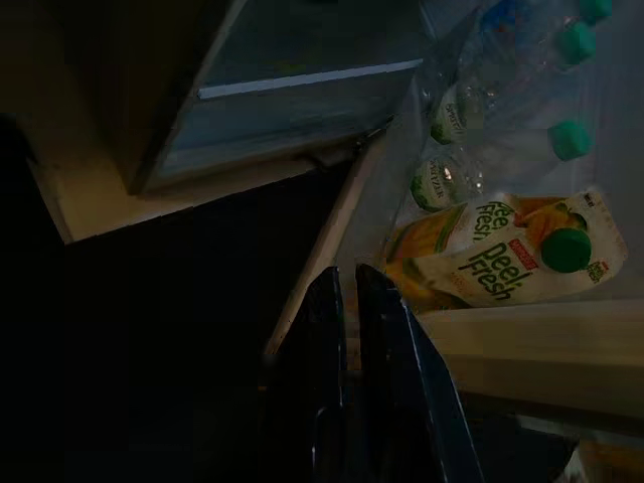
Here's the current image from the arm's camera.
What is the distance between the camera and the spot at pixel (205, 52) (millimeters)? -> about 378 millimeters
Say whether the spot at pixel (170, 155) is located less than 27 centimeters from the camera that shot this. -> no
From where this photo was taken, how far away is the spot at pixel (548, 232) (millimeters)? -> about 298 millimeters
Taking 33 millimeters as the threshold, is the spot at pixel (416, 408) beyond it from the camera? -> yes
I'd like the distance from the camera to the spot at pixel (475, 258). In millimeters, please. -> about 335 millimeters
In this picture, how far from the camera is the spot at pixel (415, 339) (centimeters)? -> about 7.6 centimeters
